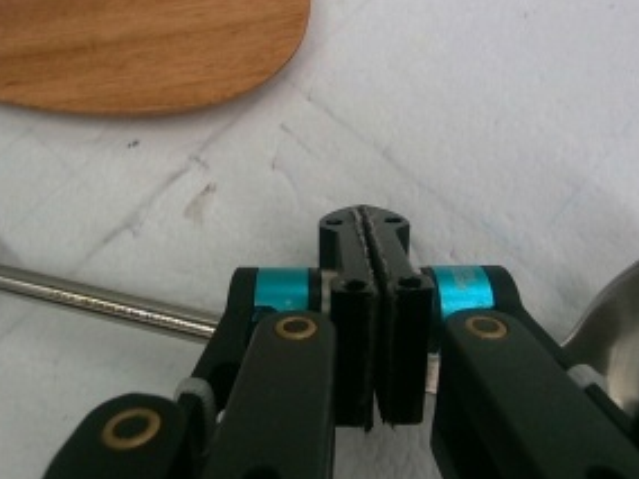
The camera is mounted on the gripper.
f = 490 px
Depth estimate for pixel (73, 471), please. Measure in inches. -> About 1.9 in from the camera.
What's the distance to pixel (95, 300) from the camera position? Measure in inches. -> 4.2 in, roughly.
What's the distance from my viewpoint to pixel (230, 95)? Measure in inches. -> It's about 4.6 in away.
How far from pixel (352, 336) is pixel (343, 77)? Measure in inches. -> Straight line: 3.1 in.
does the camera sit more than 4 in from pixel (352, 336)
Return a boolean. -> False
